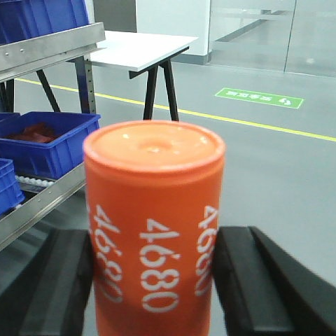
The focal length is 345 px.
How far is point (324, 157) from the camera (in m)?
2.20
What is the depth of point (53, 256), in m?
0.10
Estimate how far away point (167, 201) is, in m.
0.09
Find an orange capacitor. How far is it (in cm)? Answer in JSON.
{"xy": [153, 231], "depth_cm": 9.4}
